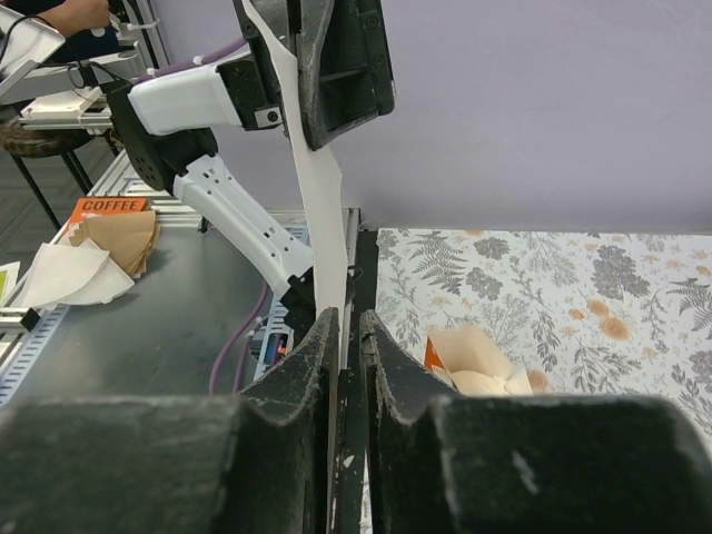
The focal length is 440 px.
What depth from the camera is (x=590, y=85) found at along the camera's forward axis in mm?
666

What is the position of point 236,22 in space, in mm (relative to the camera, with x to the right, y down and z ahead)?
(-173, -361, 635)

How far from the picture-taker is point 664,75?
64.8 cm

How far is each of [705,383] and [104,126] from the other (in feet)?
4.565

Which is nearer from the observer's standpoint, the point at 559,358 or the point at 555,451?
the point at 555,451

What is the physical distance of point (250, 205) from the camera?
1.779 feet

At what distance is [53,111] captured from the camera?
1.161m

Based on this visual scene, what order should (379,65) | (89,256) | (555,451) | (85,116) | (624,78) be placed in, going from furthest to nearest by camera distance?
(85,116) → (89,256) → (624,78) → (379,65) → (555,451)

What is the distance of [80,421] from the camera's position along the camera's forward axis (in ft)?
0.109

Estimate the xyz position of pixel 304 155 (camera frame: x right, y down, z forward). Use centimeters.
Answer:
(-1.9, -4.3, 16.5)

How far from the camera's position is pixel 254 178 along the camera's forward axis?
32.85 inches

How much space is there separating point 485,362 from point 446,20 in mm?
474

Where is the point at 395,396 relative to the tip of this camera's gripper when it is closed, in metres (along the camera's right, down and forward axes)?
(0.009, 0.005, -0.072)

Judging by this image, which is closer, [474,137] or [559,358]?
[559,358]

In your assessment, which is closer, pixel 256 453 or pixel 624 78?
pixel 256 453

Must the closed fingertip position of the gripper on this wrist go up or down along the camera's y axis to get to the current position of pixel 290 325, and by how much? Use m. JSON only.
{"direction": "down", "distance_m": 0.056}

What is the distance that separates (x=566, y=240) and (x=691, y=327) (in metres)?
0.228

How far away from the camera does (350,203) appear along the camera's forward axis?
86.1 centimetres

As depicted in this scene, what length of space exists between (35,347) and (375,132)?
0.638m

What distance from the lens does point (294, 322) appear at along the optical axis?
557 mm

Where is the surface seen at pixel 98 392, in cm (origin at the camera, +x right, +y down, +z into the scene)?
(-35.6, 17.2, 60.2)

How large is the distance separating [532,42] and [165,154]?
532 mm

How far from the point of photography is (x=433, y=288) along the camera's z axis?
0.713 metres

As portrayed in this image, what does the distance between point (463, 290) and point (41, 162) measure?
268.0 cm

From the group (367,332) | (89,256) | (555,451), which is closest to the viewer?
(555,451)

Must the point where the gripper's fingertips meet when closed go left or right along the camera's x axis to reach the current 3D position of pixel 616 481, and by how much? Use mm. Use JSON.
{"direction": "right", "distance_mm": 21}

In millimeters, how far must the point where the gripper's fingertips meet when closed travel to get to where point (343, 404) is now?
464
